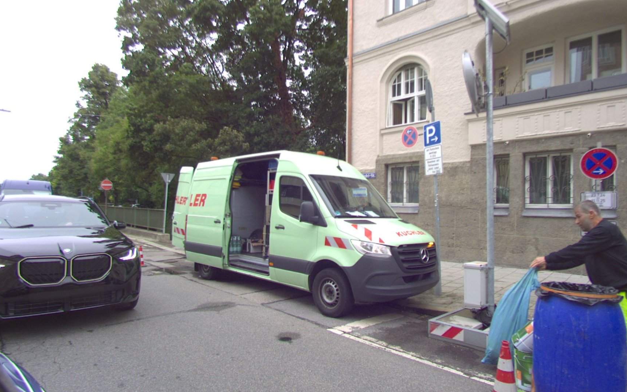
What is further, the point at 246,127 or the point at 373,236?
the point at 246,127

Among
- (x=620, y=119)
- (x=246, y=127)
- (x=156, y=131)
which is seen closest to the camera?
(x=620, y=119)

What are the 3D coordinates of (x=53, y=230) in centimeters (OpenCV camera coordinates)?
(-509, 65, 715)

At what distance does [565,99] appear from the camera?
812cm

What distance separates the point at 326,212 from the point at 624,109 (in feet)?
22.2

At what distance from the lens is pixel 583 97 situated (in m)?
7.90

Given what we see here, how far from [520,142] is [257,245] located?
21.9 feet

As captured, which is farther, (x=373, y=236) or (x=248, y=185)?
(x=248, y=185)

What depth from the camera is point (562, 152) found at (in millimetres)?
8454

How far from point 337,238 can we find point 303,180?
1.20 metres

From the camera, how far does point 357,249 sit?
497cm

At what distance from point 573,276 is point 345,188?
17.4ft

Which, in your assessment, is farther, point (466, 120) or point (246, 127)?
point (246, 127)

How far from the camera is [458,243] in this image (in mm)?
9727

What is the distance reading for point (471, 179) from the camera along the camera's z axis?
960cm

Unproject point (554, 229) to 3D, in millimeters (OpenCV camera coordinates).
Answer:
(5483, 738, 8292)

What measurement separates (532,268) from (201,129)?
16.6 meters

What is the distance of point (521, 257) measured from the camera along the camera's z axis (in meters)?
8.75

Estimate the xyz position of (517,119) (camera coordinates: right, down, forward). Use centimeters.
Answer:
(500, -183, 894)

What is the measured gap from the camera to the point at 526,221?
28.5 feet

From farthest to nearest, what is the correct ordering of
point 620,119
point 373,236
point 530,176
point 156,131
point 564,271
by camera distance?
point 156,131, point 530,176, point 564,271, point 620,119, point 373,236

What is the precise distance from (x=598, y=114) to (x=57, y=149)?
82.1 metres

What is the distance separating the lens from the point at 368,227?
16.7ft
